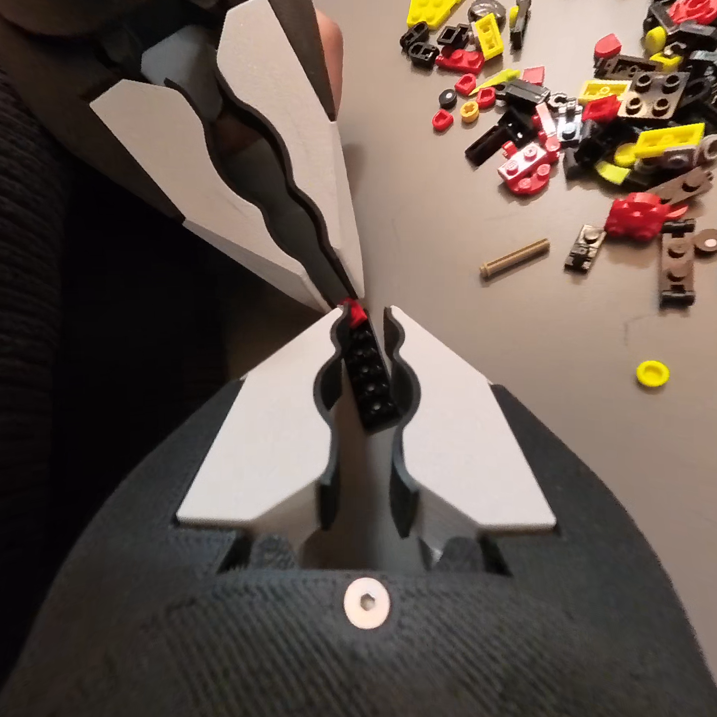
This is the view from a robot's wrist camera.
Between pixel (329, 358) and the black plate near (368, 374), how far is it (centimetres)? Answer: 5.2 centimetres
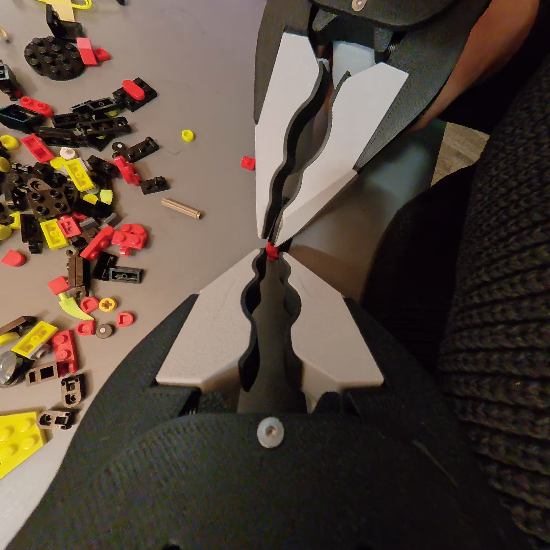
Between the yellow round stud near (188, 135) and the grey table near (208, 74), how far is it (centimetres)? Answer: 6.3 centimetres
